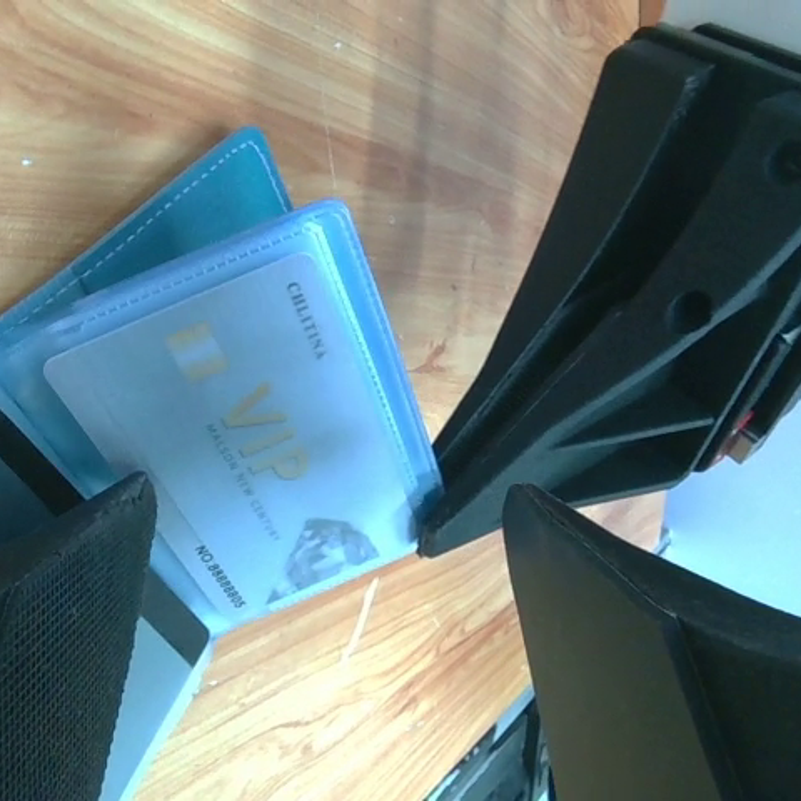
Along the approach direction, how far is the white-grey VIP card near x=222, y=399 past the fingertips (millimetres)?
Estimated 12 millimetres.
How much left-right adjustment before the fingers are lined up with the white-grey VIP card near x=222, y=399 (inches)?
Maybe 0.9 inches to the left.
